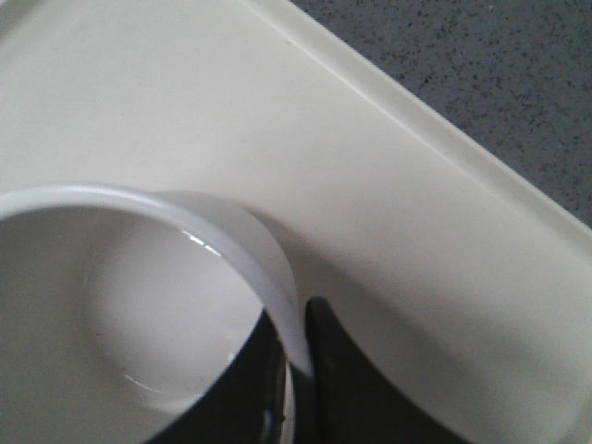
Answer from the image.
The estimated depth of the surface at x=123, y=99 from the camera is 20.6 centimetres.
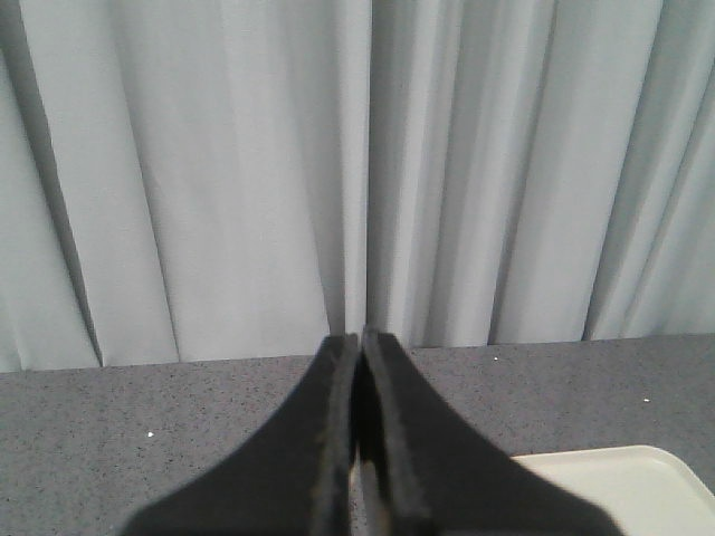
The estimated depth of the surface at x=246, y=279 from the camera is 65.4 centimetres.
